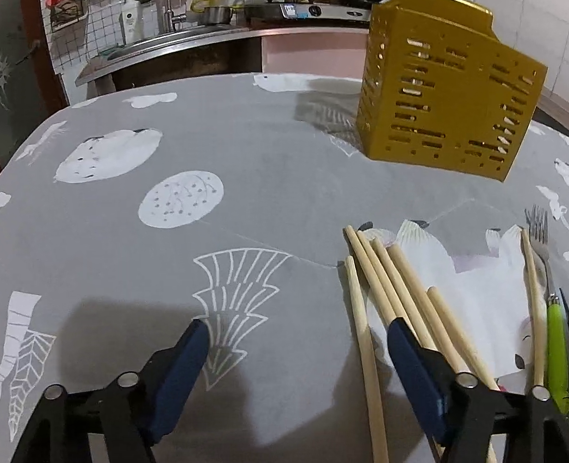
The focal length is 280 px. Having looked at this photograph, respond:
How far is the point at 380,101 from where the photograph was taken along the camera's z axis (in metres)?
0.193

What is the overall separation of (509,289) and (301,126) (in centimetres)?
22.0

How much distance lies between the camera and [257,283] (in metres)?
0.146

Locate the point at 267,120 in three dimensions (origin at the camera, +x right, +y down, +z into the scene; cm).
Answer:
(-1.7, -10.8, 26.4)

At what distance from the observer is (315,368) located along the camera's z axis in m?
0.115

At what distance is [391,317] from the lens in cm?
12.8

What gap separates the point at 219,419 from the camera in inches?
3.87

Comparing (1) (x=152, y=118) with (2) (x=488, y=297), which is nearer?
(2) (x=488, y=297)

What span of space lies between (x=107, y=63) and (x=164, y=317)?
93.8 cm

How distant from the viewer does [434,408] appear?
0.191ft

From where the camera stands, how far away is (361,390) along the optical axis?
108 mm

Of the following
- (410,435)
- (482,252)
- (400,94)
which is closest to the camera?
(410,435)

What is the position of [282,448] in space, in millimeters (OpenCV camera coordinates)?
(-2, 87, 91)

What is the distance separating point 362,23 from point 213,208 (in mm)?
1284

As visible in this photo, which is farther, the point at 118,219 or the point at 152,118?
the point at 152,118

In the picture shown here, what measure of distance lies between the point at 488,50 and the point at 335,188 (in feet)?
0.556

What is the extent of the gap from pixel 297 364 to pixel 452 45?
228 millimetres

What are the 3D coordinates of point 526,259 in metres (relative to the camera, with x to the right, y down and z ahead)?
(0.177, 0.017, 0.152)

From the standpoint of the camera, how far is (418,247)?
0.535 ft

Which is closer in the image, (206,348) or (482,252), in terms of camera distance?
(206,348)

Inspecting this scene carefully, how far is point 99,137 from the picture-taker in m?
0.259

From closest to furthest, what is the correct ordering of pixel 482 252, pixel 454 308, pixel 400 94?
pixel 454 308
pixel 482 252
pixel 400 94

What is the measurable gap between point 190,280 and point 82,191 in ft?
0.480
